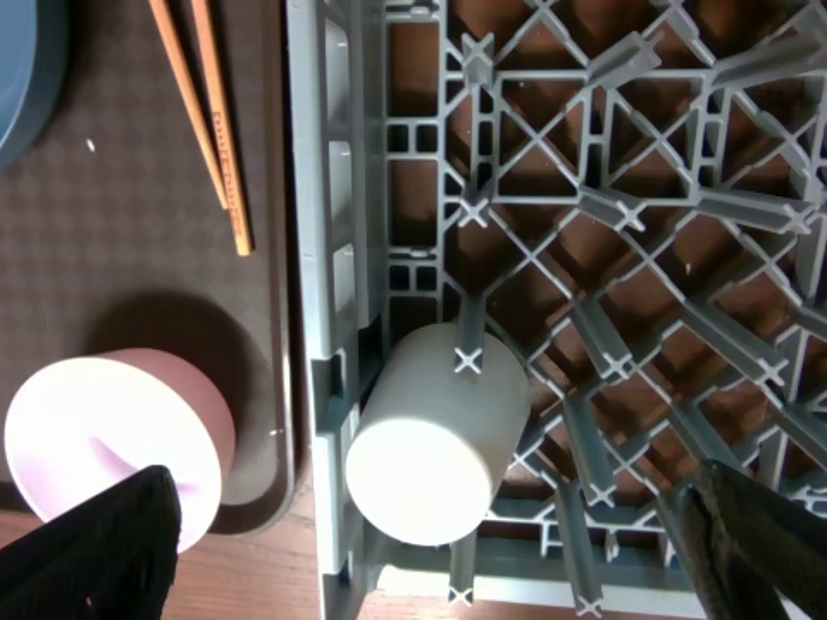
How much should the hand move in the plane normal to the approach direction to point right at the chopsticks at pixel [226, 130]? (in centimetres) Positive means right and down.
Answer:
(-9.8, -3.7)
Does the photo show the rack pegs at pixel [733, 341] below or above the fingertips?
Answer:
above
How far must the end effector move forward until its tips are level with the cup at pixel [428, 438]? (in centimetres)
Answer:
9.8
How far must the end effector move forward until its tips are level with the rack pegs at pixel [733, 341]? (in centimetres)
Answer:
13.7
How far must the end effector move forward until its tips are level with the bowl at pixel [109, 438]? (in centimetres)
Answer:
19.5
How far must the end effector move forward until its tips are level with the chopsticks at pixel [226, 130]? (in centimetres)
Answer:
21.4
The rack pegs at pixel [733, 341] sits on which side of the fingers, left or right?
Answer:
right
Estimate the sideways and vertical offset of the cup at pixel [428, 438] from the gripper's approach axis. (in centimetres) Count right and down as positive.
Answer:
(0.2, 6.0)
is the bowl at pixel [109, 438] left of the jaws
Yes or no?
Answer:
yes
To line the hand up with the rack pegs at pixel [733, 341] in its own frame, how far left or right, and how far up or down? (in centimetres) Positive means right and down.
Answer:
(13.0, 4.0)
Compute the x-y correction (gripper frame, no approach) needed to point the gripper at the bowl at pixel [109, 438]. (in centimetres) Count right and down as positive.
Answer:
(-18.7, 13.7)
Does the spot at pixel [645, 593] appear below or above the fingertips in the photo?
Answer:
below
